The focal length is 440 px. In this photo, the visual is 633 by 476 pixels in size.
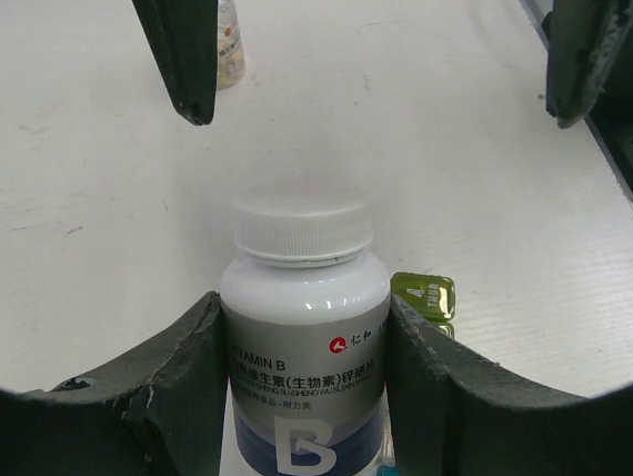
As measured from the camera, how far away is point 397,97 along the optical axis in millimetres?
369

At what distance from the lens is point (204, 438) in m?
0.104

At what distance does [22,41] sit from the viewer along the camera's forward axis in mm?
390

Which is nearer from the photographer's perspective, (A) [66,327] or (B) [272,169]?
(A) [66,327]

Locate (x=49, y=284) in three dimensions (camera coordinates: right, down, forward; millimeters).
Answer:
(-188, 32, 300)

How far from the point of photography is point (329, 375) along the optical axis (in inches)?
4.42

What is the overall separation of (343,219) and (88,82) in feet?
1.170

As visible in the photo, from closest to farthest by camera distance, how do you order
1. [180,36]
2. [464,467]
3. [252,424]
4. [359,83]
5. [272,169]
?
[464,467] < [180,36] < [252,424] < [272,169] < [359,83]

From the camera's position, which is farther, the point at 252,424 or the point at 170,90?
the point at 252,424

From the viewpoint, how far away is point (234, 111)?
14.22 inches

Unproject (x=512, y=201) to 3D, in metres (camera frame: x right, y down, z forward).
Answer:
(0.148, -0.027, 0.331)

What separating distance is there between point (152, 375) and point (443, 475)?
0.185 ft

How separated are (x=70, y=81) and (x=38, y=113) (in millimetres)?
40

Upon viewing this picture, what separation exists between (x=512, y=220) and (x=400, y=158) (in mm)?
96

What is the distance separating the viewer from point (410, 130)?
356 mm

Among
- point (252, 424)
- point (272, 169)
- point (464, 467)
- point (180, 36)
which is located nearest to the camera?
point (464, 467)

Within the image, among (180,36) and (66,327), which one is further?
(66,327)

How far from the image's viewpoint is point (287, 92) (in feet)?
1.213

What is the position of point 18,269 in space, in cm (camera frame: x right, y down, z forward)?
(-21.3, 2.3, 30.4)

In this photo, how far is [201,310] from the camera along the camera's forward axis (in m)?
0.123

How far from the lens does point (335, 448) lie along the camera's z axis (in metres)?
0.122

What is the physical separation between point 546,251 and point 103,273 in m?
0.317

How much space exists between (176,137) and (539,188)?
287mm
